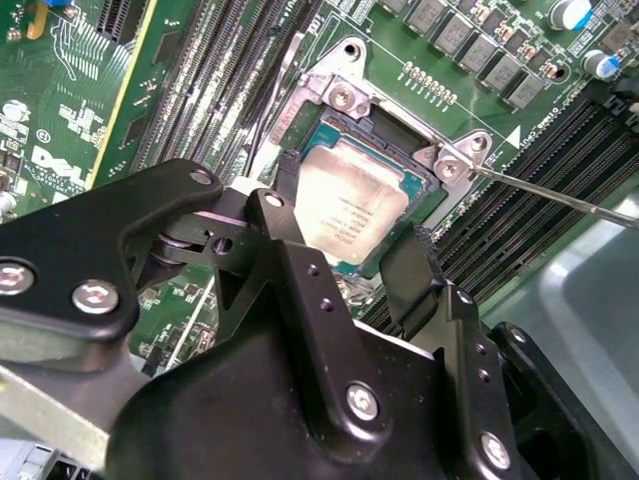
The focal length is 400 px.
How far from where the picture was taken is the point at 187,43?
0.417 feet

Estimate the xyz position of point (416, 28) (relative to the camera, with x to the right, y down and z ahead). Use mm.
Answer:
(31, -65, 121)

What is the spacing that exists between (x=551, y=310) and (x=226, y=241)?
135mm

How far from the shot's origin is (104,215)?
7.7cm

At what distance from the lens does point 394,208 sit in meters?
0.150

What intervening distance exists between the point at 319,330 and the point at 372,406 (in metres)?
0.016

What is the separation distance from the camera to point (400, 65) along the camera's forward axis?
0.130m

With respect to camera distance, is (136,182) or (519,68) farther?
(519,68)

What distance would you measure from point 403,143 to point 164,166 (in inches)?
3.34

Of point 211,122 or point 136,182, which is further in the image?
point 211,122

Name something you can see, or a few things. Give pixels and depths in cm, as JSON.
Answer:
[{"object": "cpu", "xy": [354, 199], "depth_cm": 14.8}]

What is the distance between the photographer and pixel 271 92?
0.136 meters

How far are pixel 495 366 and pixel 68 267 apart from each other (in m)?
0.089

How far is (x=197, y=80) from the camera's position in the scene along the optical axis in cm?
13.3

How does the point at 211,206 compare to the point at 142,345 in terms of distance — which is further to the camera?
the point at 142,345

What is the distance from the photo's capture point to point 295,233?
0.099 metres

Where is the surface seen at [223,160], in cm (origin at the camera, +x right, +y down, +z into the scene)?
(-3.6, -2.9, 14.9)

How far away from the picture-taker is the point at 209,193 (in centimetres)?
10.1
